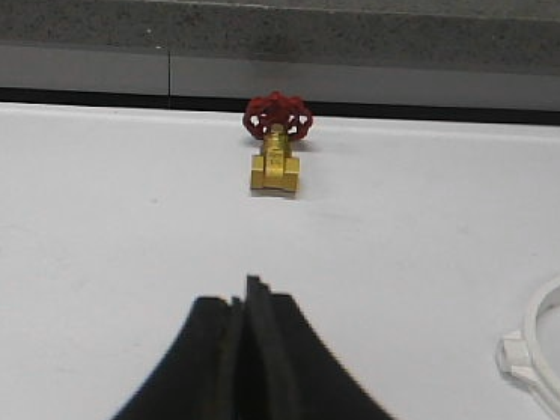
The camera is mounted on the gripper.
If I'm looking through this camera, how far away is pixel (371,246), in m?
about 0.494 metres
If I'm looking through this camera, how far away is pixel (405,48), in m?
about 0.561 metres
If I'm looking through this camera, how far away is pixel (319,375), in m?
about 0.094 metres
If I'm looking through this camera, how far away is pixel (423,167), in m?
about 0.563 metres
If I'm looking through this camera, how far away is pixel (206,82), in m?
about 0.596 metres
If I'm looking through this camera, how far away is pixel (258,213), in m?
about 0.512 metres
